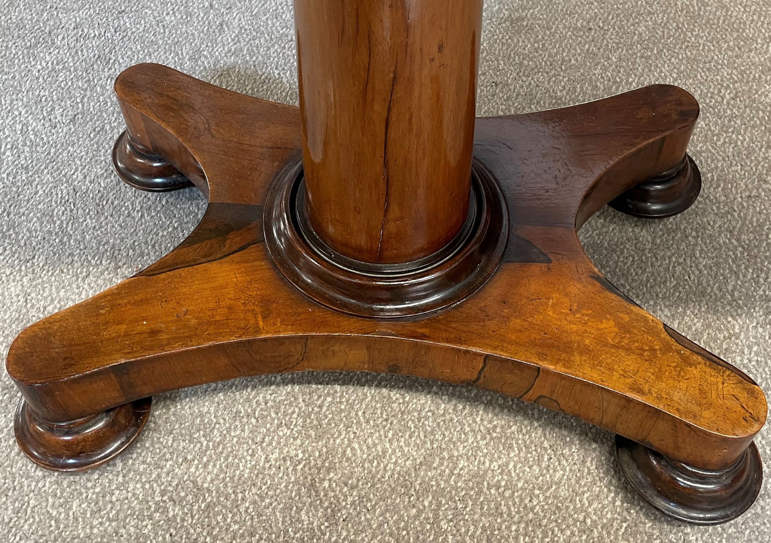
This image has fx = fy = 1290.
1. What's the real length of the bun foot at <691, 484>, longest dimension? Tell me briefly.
The object referred to as the bun foot at <691, 484> is roughly 10.3 centimetres long.
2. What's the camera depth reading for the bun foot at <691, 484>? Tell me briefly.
In camera coordinates, the bun foot at <691, 484> has a depth of 96.7 centimetres.
